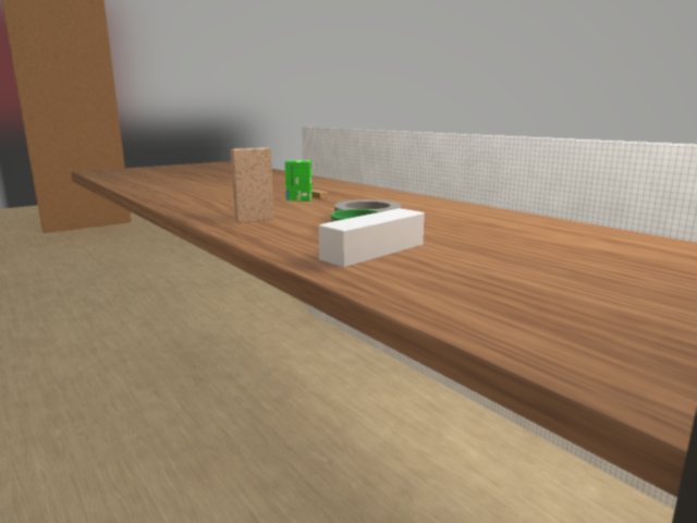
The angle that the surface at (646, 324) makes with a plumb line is 90 degrees.
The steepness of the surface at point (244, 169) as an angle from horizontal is 90 degrees.
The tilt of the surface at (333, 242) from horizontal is 90 degrees.
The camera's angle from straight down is 74 degrees.
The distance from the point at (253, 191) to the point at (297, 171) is 20.3 centimeters.
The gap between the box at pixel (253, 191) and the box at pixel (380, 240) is 23.9 centimeters.
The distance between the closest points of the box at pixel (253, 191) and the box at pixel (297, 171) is 16.7 centimeters.
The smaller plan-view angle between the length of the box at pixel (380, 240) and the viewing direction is 46 degrees.
